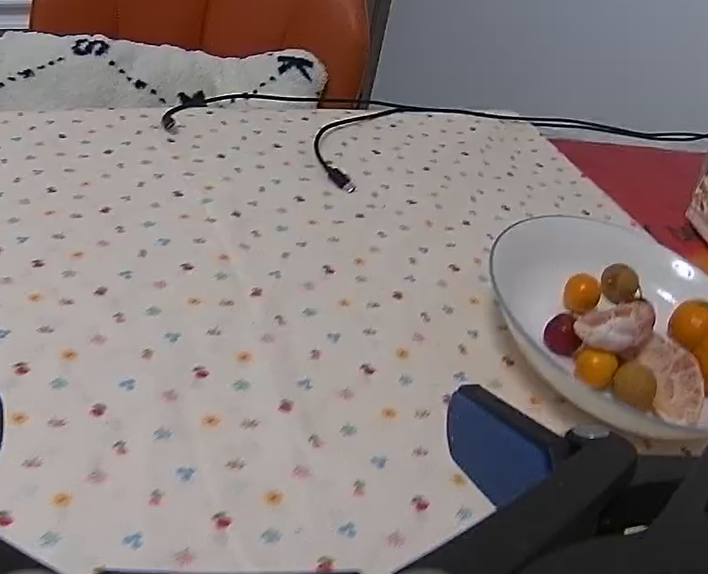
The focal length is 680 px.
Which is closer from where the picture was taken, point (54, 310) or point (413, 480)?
point (413, 480)

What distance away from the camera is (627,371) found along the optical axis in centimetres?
36.0

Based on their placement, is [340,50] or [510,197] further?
[340,50]

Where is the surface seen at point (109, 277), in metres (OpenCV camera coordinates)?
(-0.139, -0.004, 0.369)

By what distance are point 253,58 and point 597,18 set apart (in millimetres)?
730

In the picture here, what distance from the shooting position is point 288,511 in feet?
0.903

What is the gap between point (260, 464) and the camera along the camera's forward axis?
293 mm

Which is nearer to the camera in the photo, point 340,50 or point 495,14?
point 340,50

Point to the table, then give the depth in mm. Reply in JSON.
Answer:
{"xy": [55, 278], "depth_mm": 356}

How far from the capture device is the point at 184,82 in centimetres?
82.4

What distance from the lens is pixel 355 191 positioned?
51.7cm

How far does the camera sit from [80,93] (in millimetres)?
773

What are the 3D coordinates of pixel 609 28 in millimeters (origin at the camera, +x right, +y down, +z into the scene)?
(507, -474, 1163)

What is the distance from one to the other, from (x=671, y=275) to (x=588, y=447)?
1.367 ft

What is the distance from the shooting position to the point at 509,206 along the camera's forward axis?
559mm

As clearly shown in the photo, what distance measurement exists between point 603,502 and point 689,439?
0.328m

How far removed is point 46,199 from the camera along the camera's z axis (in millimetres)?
418

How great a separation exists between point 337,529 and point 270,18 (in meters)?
0.799
